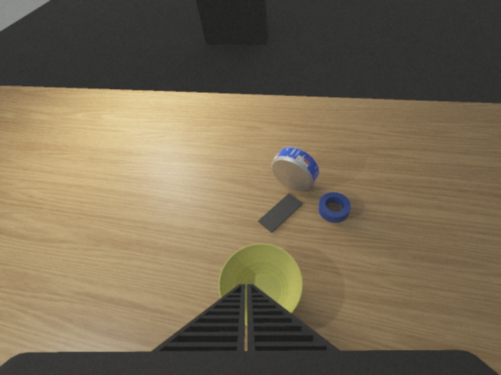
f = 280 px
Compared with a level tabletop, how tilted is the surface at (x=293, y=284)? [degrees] about 54°
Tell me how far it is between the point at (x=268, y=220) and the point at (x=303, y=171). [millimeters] about 107 millimeters
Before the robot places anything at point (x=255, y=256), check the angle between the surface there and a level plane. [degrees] about 53°
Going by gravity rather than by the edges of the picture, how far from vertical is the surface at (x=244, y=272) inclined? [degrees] about 38°
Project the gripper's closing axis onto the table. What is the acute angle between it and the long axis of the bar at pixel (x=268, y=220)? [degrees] about 43°
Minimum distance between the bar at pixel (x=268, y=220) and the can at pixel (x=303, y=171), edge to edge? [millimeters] about 10 millimeters
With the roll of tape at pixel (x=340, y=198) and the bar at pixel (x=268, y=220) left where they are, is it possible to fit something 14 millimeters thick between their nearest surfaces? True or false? true
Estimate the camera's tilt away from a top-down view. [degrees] about 39°
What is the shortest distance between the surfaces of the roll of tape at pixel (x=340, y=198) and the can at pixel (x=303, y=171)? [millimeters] about 25 millimeters
